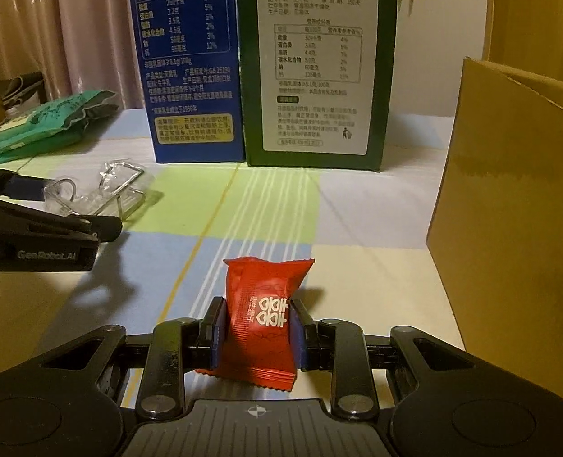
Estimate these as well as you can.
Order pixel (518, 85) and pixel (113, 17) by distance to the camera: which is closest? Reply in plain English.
Pixel (518, 85), by the look of it.

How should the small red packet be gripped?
Gently, by its sides

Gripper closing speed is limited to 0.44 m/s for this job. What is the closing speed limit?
The gripper closing speed limit is 0.44 m/s.

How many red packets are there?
One

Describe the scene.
A dark gripper holds a small red packet with white markings above a table covered in a pastel checked cloth. Behind it stand a blue carton and a green carton with printed labels, with a green bag to the left and a plain brown box to the right. Part of another black robot gripper reaches in from the left, near a clear crinkled item.

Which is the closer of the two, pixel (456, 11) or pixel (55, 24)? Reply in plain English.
Pixel (456, 11) is the nearer one.

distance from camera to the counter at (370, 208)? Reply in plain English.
Approximately 25.9 centimetres.

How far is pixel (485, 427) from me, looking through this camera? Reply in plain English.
About 4.6 centimetres.

